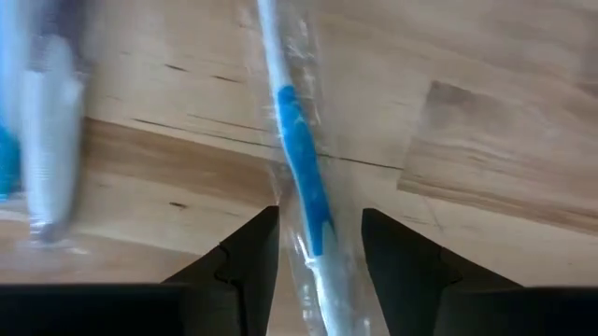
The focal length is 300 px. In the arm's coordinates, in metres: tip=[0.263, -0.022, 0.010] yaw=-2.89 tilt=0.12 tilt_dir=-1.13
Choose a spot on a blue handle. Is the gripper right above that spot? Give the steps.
Blue handle: at (299, 177)
Going straight down, the gripper lands at: (328, 217)
Error right in the image ≈ -0.011 m
Error up in the image ≈ 0.016 m
Image right, in the arm's axes = (cos(yaw), sin(yaw)) = (cos(-2.89), sin(-2.89)) = (-0.969, -0.249)
Image up, in the arm's axes = (-sin(yaw), cos(yaw)) = (0.249, -0.969)
Move = error right · image right + error up · image up = -0.011 · (-0.969, -0.249) + 0.016 · (0.249, -0.969) = (0.015, -0.013) m
New position = tip + move = (0.263, -0.022) + (0.015, -0.013) = (0.278, -0.035) m
Length of the move = √(0.015² + (-0.013)²) = 0.01985 m
Lined up (within 0.02 m)? 0.01985 < 0.02, so yes
